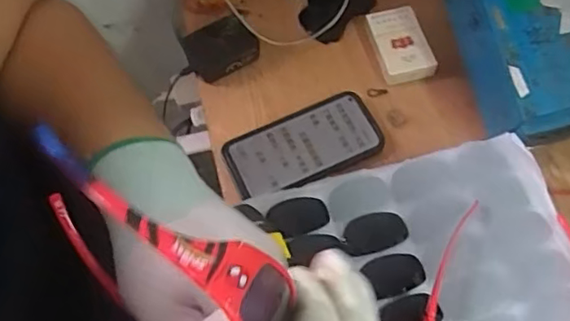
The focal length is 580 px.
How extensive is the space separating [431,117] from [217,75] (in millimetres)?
250

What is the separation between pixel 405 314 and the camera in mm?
469

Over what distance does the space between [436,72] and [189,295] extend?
48.5 cm

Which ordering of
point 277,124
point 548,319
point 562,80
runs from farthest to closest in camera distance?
point 277,124
point 562,80
point 548,319

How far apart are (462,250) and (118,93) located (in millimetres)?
301

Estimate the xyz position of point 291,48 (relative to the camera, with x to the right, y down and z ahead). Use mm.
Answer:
(8, -131, 687)

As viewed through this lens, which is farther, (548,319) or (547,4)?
(547,4)

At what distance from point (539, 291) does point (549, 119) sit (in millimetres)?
173

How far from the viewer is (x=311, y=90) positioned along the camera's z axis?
0.670 m

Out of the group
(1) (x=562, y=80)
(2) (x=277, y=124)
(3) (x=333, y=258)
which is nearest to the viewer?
(3) (x=333, y=258)

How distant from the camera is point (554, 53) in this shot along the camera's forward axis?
55.5cm

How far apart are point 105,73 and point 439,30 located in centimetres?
42.9

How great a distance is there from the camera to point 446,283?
0.478m

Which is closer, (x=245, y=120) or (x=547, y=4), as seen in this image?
(x=547, y=4)

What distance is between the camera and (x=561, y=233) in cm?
48.6

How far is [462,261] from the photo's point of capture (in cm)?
48.3

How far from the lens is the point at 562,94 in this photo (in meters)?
0.548

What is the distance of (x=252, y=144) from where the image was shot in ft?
2.064

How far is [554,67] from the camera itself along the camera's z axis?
0.550m

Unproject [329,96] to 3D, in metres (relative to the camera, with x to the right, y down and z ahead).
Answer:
(0.050, -0.073, 0.665)

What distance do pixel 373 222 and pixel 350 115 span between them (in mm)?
176

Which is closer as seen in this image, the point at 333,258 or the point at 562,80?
the point at 333,258

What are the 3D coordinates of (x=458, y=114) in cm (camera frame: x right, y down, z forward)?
(19.4, -5.2, 65.6)
